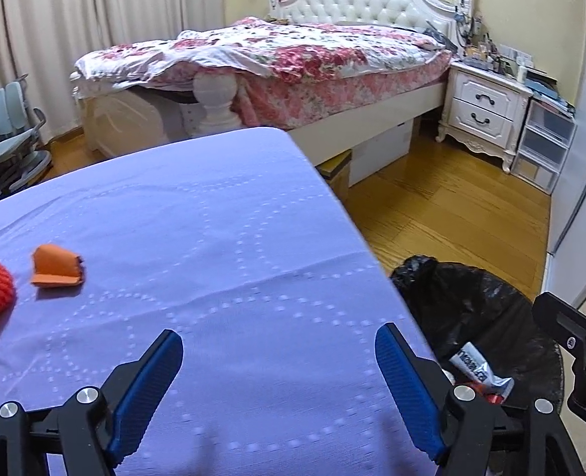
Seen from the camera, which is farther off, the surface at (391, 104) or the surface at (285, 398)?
The surface at (391, 104).
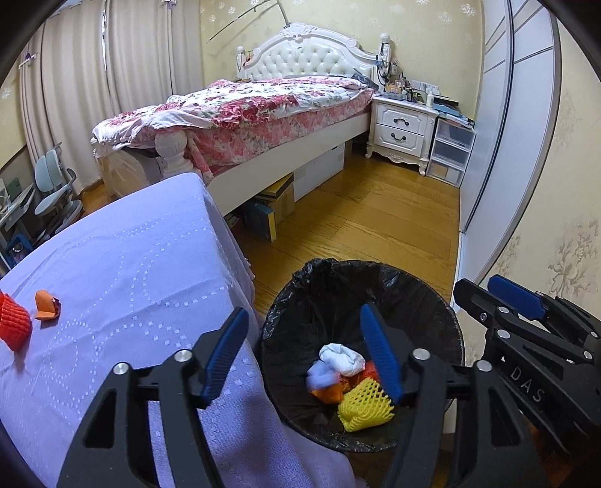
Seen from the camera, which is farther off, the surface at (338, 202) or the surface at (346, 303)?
The surface at (338, 202).
